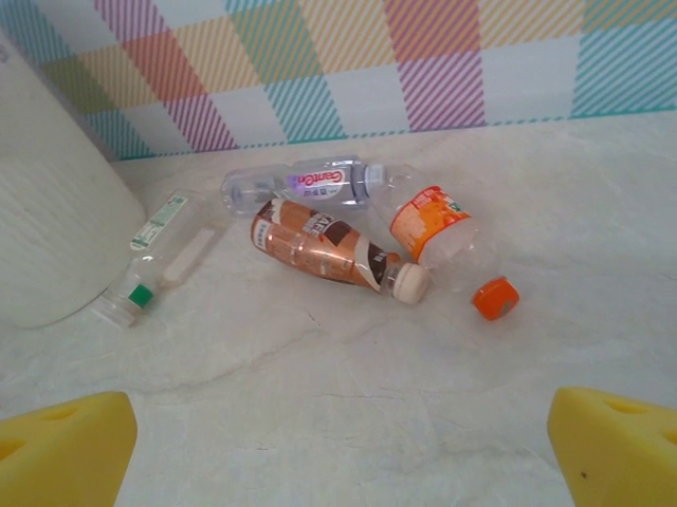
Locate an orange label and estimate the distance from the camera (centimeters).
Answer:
[428, 227], 32.9 centimeters

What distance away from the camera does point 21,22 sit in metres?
0.549

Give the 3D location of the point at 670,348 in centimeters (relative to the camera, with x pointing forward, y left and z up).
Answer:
(26.9, -22.0, -6.1)

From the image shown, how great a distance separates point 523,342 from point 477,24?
0.989 ft

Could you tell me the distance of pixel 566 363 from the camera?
0.930 feet

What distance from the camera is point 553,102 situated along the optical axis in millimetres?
435

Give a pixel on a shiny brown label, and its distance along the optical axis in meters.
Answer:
(317,254), 0.354 meters

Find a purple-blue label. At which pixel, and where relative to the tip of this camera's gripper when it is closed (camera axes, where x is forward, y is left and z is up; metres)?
(307, 185), offset (0.322, 0.028, 0.105)

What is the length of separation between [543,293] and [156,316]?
1.223 feet

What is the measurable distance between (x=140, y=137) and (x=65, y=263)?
0.300 metres

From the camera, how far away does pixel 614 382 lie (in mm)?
267

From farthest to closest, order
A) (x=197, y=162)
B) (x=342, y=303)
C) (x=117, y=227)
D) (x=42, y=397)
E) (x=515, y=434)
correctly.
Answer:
(x=197, y=162), (x=117, y=227), (x=42, y=397), (x=342, y=303), (x=515, y=434)

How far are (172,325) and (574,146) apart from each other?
437 mm

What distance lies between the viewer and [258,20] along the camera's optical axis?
17.95 inches

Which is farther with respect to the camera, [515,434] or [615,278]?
[615,278]

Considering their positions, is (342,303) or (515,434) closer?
(515,434)

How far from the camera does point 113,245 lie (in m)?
0.486

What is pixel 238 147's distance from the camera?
2.037 feet

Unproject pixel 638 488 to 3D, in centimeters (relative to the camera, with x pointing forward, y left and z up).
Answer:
(6.7, -5.0, -3.8)

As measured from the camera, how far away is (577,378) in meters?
0.275
